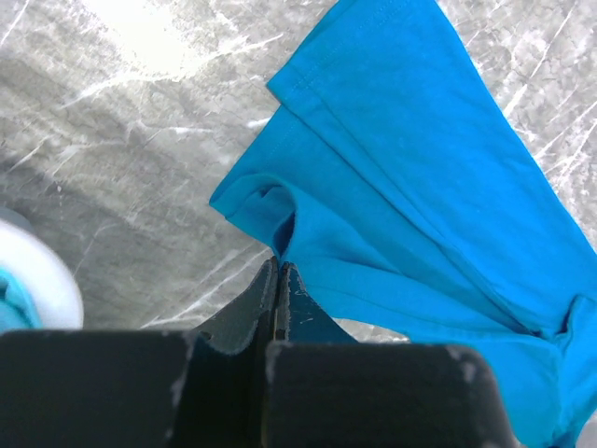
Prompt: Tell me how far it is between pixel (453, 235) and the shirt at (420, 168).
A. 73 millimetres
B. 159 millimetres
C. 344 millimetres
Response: A

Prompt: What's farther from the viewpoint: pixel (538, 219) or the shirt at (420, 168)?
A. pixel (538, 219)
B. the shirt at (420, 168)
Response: A

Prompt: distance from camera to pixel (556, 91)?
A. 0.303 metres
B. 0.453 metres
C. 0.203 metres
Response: A

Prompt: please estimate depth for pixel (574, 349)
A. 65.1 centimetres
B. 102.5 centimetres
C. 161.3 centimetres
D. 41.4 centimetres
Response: D

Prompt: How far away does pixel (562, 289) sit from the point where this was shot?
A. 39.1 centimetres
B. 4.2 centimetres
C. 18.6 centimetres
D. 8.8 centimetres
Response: A

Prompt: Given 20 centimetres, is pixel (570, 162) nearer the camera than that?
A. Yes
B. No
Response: B

